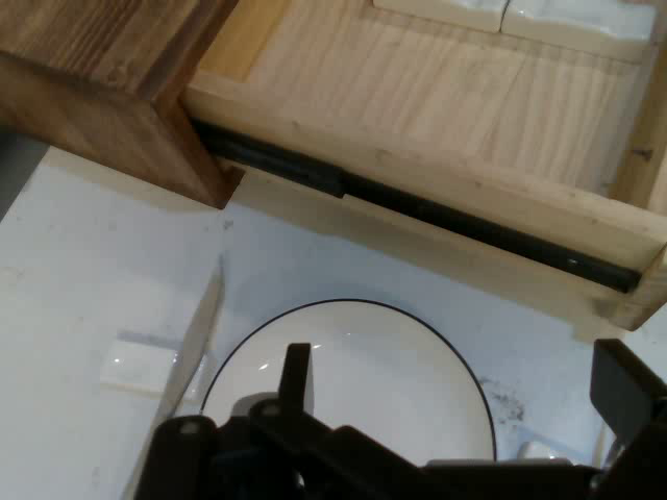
(1) What's the camera depth reading for point [434, 234] (centimetres)?
Solution: 41.9 cm
(2) What's the depth to point [68, 350] (centimetres)?
Solution: 45.6 cm
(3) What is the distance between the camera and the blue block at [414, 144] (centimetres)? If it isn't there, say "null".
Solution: null
(4) Locate a plate with one point. If it isn't there, say "null".
Solution: [354, 375]
